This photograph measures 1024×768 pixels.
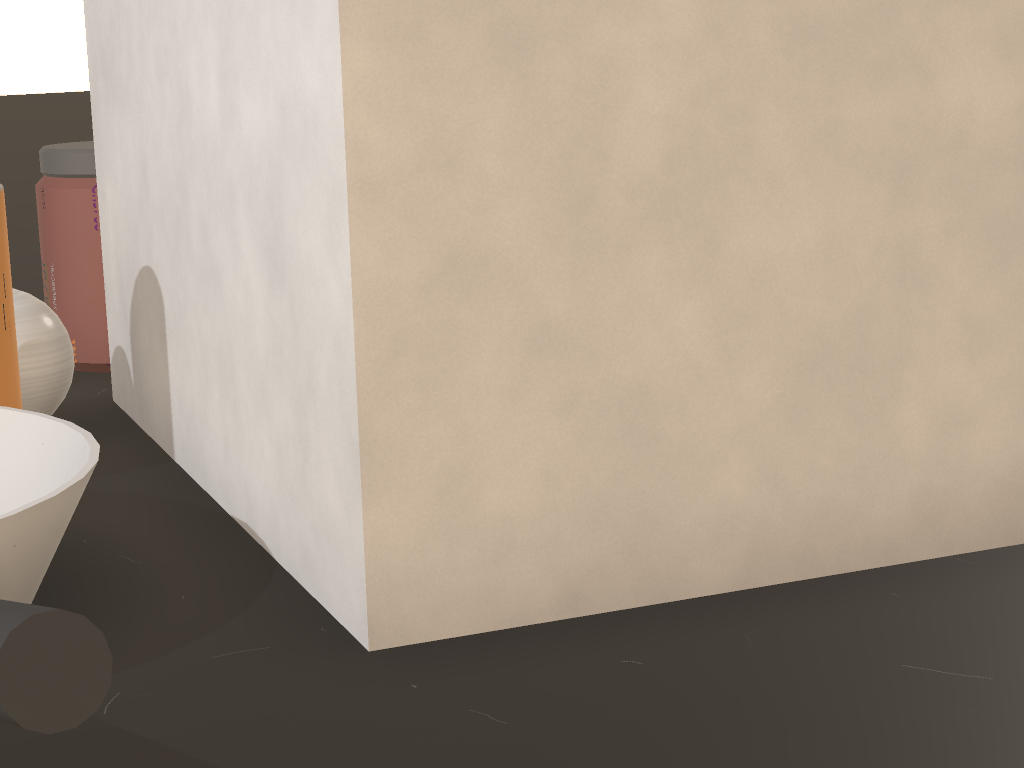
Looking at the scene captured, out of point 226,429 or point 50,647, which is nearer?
point 50,647

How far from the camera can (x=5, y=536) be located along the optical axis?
50.5 centimetres

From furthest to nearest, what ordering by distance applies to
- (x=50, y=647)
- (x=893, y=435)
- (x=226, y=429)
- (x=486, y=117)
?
(x=226, y=429) > (x=893, y=435) > (x=486, y=117) > (x=50, y=647)

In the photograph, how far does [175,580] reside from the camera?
0.59 metres

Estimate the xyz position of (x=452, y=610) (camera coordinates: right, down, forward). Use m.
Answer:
(-0.017, 0.066, 0.524)

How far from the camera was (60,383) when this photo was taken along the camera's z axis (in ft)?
2.60

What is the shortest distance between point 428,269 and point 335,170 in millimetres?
37

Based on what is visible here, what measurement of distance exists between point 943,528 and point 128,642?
0.26 m

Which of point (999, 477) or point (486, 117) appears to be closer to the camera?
point (486, 117)

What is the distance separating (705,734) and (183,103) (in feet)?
1.10

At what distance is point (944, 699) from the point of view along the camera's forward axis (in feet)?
1.53

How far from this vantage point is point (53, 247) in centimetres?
94.3

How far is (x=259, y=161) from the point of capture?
574 mm

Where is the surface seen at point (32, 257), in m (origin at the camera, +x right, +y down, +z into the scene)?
(-0.385, -0.101, 1.451)

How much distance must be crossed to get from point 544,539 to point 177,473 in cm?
24.6

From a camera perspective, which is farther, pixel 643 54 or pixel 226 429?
pixel 226 429

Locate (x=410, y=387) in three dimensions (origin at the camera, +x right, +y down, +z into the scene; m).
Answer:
(-0.028, 0.001, 0.507)

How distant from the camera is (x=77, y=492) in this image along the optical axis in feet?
1.79

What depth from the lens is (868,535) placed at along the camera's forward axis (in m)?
0.58

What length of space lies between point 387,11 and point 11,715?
0.24 m

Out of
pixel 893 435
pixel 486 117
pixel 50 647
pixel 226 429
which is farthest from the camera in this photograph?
pixel 226 429

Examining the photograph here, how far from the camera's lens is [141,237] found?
76.9 centimetres

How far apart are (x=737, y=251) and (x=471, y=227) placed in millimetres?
86
